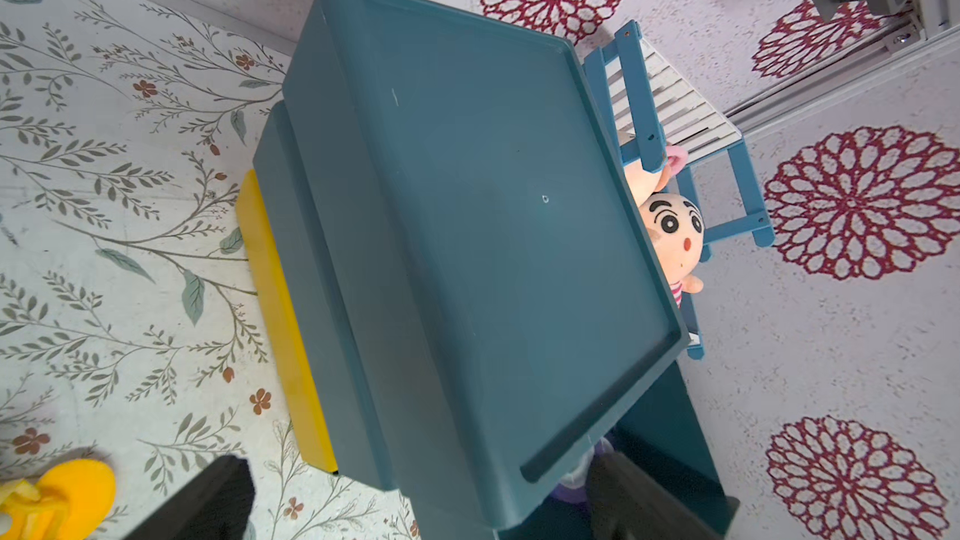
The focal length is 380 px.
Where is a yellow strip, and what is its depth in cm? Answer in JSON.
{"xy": [281, 323], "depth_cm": 26.5}
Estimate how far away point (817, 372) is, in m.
0.579
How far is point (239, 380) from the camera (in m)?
0.290
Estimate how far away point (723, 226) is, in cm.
54.4
